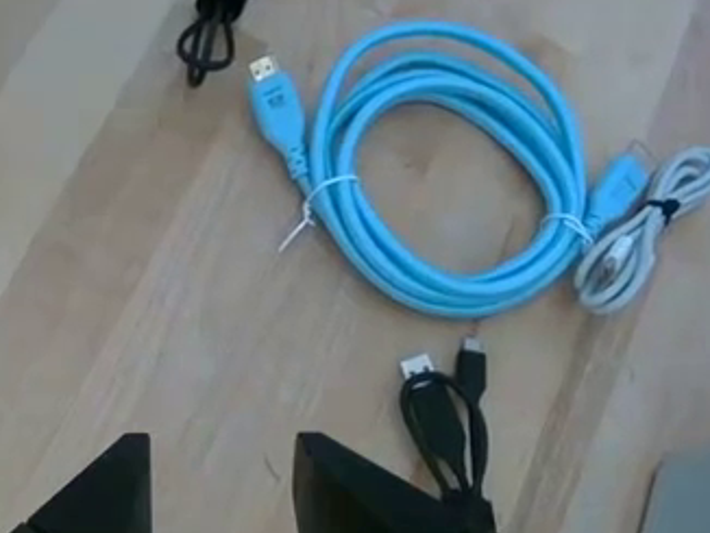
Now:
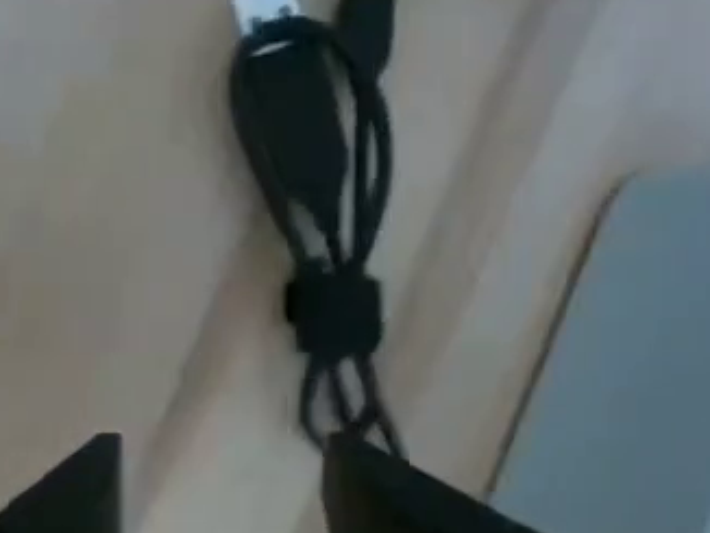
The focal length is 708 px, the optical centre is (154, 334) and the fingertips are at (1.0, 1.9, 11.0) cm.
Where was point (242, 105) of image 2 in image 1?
[407, 412]
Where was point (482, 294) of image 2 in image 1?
[571, 526]
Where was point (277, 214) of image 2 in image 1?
[431, 466]
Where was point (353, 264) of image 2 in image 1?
[473, 489]
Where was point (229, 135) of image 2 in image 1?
[402, 427]
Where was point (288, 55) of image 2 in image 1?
[429, 388]
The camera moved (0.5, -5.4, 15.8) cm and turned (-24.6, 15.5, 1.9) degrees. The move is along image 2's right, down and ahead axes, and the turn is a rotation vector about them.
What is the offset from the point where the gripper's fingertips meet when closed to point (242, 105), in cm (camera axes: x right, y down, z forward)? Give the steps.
Same point in image 1: (407, 412)
Lens distortion: small, but the shift is too small to rely on once the turn is undone
Depth by eye ≈ 14.3 cm
Right of the camera = (x - centre x) * depth / focal length = (242 - 154) * 14.3 / 708 = 1.8 cm
Down from the camera = (y - centre y) * depth / focal length = (105 - 334) * 14.3 / 708 = -4.6 cm
From the fingertips = (right, down, depth) - fingertips = (1.8, -4.6, 14.3) - (1.0, 1.9, 11.0) = (0.8, -6.5, 3.3) cm
Between the fingers? no
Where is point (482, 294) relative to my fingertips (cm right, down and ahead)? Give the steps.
Same point in image 1: (571, 526)
Lens distortion: small
Without the rotation = (571, 526) rotated by (24.6, -15.5, -1.9) degrees = (338, 202)
Parallax in x = 338 - 482 = -144 px
Pixels from centre = 338 - 154 = 184 px
Depth = (focal length * move right - pixels from centre * move ahead) / parallax = (708 * 0.5 - 184 * 15.8) / (-144) = (354 - 2907.2) / (-144) = -2553.2 / (-144) = 17.7 cm
Right of the camera = (x - centre x) * depth / focal length = (482 - 154) * 17.7 / 708 = 8.2 cm
Down from the camera = (y - centre y) * depth / focal length = (294 - 334) * 17.7 / 708 = -1.0 cm
From the fingertips = (right, down, depth) - fingertips = (8.2, -1.0, 17.7) - (1.0, 1.9, 11.0) = (7.2, -2.9, 6.7) cm
Between the fingers? no
